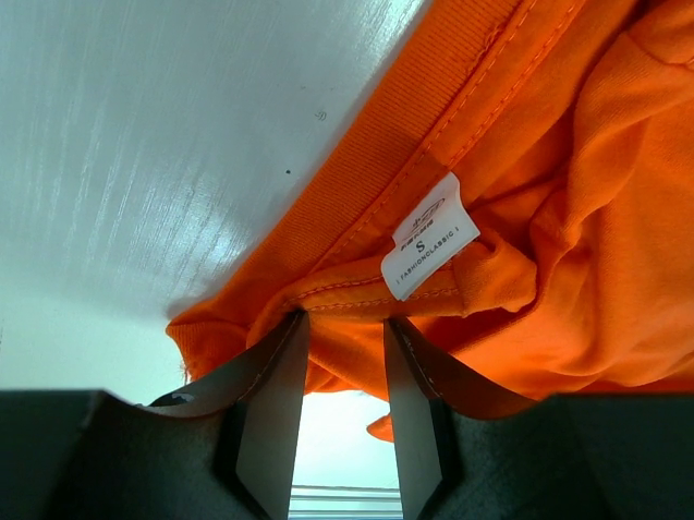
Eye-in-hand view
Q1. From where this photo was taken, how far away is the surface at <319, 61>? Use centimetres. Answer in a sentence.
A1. From the viewpoint of this photo, the surface at <319, 61> is 9.0 centimetres away.

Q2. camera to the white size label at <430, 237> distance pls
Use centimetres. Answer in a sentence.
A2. The white size label at <430, 237> appears at a camera distance of 10.1 centimetres.

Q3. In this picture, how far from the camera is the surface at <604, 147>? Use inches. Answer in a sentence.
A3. Along the camera's viewing axis, the surface at <604, 147> is 3.9 inches out.

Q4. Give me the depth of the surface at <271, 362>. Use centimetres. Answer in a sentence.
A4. Seen from the camera, the surface at <271, 362> lies at a depth of 9.5 centimetres.

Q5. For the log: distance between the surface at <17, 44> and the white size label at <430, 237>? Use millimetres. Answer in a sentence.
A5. distance from the surface at <17, 44> to the white size label at <430, 237> is roughly 92 millimetres

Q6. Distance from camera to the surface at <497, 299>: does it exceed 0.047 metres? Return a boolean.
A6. True

